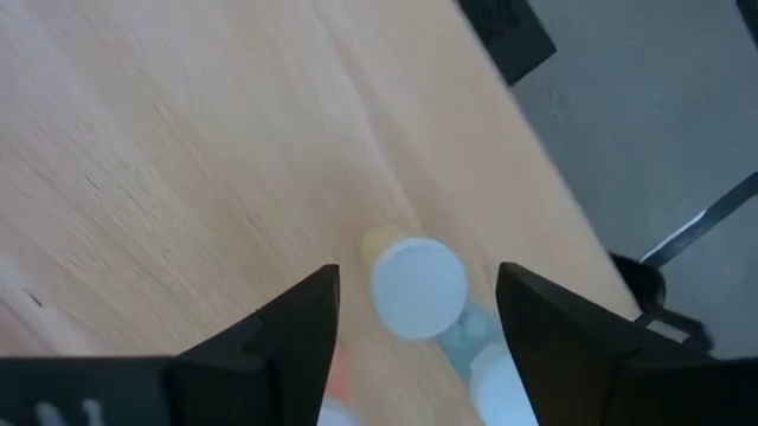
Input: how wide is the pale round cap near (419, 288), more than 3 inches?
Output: no
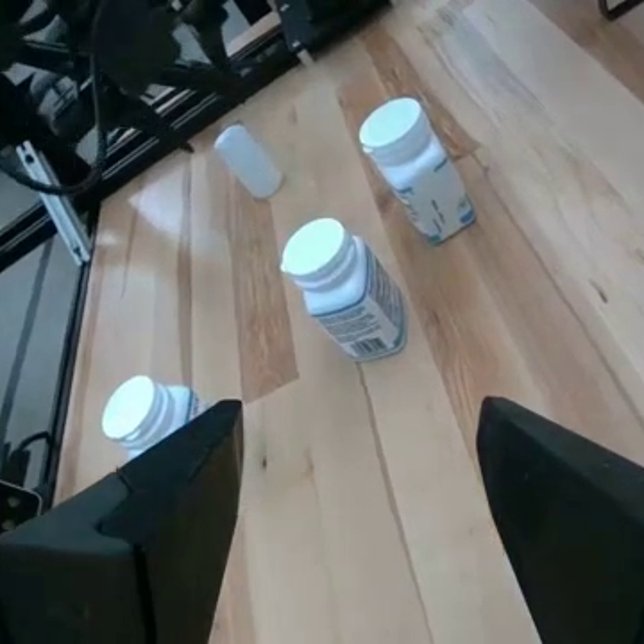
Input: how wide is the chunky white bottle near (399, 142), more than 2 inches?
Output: no
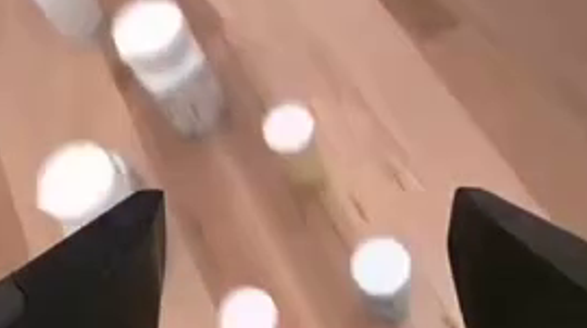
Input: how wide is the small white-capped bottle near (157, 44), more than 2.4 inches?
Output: no
